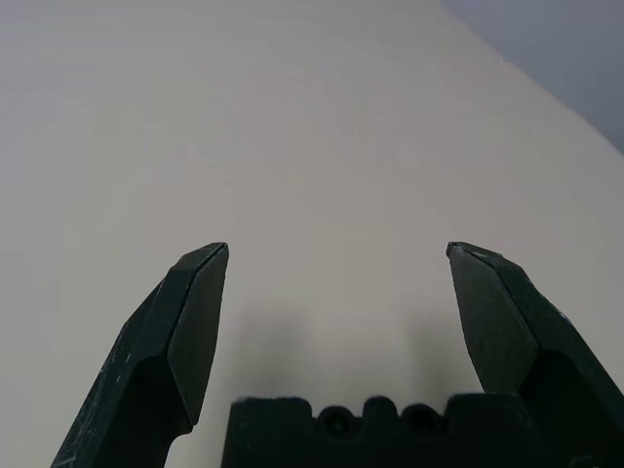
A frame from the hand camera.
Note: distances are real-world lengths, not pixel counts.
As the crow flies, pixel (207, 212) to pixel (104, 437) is fifteen centimetres.
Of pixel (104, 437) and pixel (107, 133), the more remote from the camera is pixel (107, 133).
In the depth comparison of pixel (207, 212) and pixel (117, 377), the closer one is pixel (117, 377).
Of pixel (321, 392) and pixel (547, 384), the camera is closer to pixel (547, 384).
